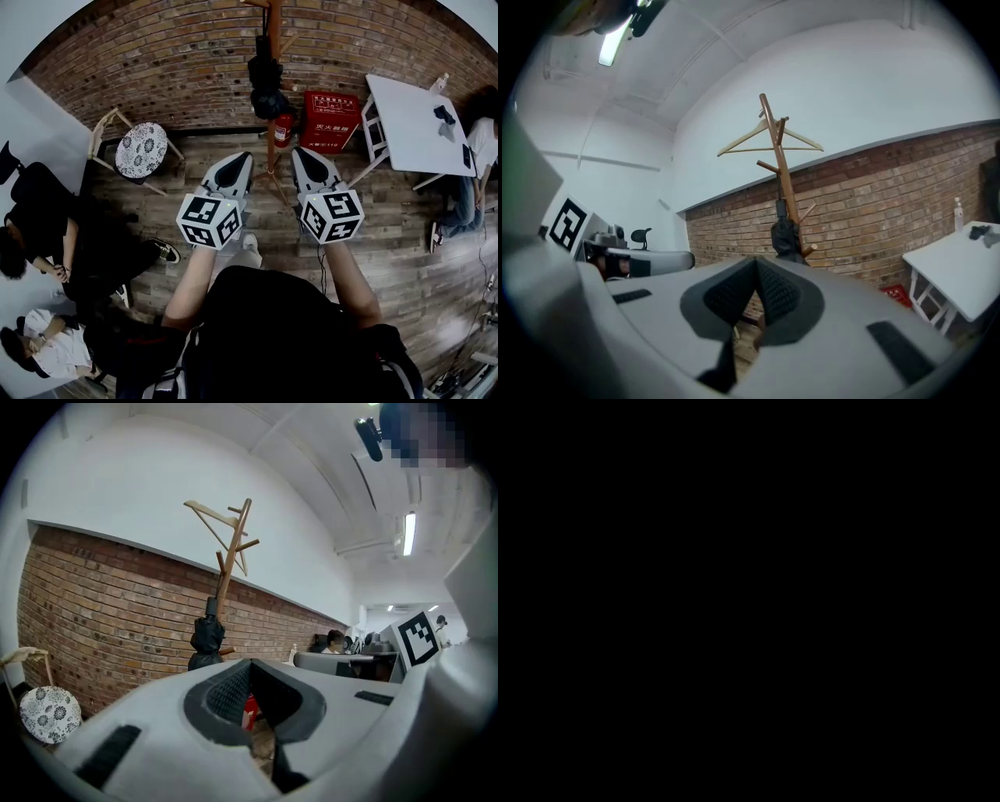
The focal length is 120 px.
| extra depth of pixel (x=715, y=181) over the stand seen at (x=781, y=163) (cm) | 67 |
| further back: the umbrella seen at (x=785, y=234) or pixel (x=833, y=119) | pixel (x=833, y=119) |
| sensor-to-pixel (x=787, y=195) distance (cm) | 37 |
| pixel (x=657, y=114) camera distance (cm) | 151 |
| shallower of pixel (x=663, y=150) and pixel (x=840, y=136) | pixel (x=840, y=136) |
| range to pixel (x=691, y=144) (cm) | 139 |
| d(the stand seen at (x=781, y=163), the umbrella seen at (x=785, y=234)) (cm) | 23 |
